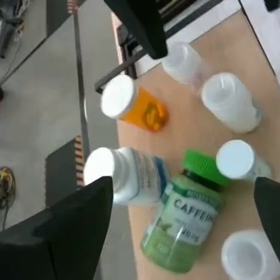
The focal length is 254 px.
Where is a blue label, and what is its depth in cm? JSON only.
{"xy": [150, 175], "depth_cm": 23.7}
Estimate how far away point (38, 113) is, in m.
2.50
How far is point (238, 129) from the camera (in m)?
0.23
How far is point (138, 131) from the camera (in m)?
0.31
